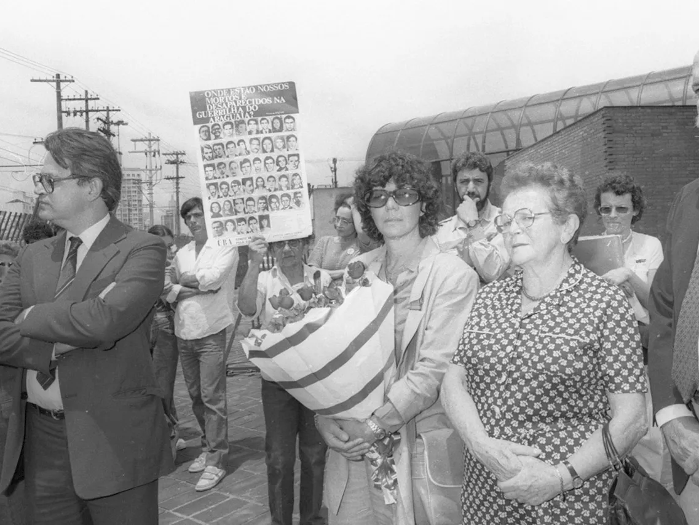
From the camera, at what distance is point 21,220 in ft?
45.5

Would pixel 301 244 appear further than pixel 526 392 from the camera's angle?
Yes

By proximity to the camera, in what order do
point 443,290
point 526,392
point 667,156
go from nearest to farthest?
point 526,392, point 443,290, point 667,156

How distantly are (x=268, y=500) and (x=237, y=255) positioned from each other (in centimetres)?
200

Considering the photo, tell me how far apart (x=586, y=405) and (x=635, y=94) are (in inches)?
815

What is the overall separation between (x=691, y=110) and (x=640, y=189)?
1109cm

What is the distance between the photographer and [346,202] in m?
5.51

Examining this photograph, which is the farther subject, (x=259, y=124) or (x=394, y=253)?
(x=259, y=124)

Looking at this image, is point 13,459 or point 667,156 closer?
point 13,459

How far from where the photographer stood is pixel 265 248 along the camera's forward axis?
147 inches

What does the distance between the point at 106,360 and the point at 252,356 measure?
637 millimetres

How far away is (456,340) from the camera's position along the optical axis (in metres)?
2.48

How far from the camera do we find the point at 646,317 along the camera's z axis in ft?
10.00

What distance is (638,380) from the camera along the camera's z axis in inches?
78.2

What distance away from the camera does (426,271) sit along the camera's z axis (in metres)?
2.57

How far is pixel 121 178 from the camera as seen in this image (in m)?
2.90

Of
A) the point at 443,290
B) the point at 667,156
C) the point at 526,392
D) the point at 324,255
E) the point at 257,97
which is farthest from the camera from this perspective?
the point at 667,156

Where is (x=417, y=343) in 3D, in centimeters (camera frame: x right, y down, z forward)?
(27, 32, 253)

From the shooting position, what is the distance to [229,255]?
5.24 metres

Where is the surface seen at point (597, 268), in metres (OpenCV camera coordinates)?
(1.11, 0.02, 2.80)

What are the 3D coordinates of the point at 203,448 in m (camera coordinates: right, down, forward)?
(-1.24, 1.58, 5.46)

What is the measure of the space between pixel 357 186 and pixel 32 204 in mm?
1640

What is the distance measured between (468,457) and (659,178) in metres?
13.2
